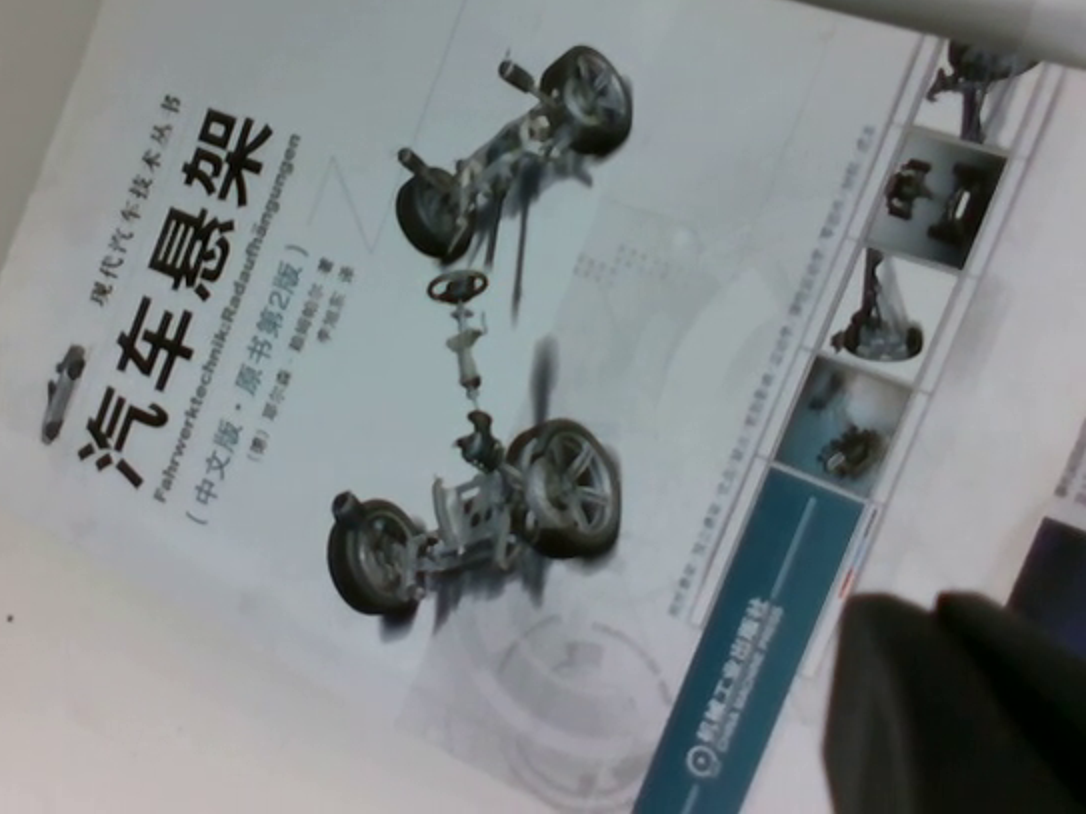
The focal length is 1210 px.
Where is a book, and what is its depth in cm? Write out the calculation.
Location: (501, 313)
Opposite edges: (18, 234), (1050, 499)
Span in the image = √((1050 − 18)² + (499 − 234)²) = 1065 px
Real span ≈ 27.2 cm
Depth = focal length × real span / span in the image = 1210 × 27.2 / 1065 = 30.9 cm
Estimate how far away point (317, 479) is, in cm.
30.9
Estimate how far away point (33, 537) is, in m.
0.413
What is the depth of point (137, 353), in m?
0.330
